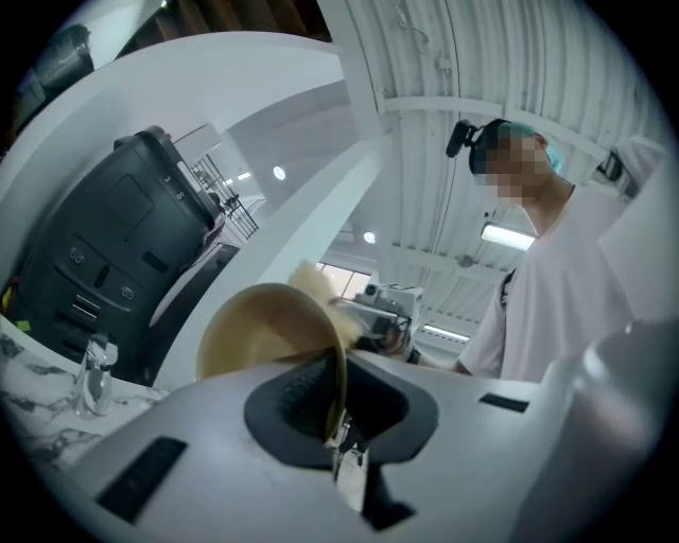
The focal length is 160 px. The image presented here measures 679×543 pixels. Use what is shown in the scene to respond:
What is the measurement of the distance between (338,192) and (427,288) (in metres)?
2.873

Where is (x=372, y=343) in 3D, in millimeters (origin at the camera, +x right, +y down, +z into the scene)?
(44, 89, 183)

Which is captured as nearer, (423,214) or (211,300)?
(211,300)

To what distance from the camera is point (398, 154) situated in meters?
1.335

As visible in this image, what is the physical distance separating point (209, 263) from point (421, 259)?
99.47 inches

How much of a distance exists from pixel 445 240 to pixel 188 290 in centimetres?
261.0

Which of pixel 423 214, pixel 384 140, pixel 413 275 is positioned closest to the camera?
pixel 384 140

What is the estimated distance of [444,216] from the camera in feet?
5.328

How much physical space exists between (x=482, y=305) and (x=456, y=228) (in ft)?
6.504

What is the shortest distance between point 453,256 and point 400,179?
130.9 cm

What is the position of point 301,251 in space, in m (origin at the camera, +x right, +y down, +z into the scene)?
(-0.137, -0.075, 0.616)

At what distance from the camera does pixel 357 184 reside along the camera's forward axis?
2.867 ft

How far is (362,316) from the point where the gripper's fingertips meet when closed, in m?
0.059

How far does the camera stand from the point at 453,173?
1.208 meters

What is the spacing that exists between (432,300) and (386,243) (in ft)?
6.255

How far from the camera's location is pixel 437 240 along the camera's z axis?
1.922 metres

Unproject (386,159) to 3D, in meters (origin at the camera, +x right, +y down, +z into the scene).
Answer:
(0.450, -1.008, 1.241)

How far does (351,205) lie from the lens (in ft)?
2.861

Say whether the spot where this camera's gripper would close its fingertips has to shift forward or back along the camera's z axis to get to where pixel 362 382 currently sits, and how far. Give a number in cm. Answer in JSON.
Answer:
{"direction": "back", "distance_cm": 3.2}

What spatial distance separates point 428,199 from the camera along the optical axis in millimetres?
1575

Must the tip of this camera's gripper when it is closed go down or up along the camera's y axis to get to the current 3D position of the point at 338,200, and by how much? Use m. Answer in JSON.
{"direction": "up", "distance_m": 0.401}

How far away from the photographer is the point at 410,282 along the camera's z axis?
2.990 meters

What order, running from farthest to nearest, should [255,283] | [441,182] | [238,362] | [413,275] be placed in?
[413,275] > [441,182] > [255,283] > [238,362]

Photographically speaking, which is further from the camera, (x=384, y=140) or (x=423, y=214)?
(x=423, y=214)

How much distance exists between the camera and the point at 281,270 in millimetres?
549

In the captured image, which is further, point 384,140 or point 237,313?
point 384,140

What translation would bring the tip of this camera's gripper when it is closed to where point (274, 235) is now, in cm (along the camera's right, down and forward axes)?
(-25.2, -19.0, 48.5)
